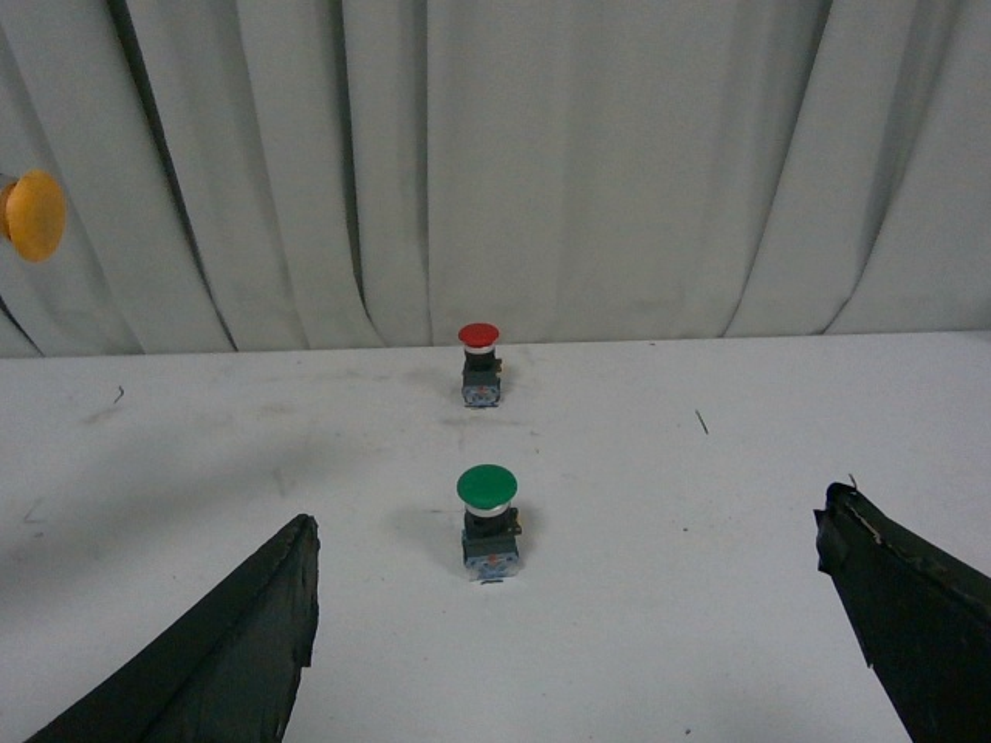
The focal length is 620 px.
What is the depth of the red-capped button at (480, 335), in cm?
58.7
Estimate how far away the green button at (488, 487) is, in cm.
39.9
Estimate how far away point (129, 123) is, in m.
0.560
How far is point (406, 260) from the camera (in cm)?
64.2
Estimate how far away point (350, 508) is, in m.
0.489
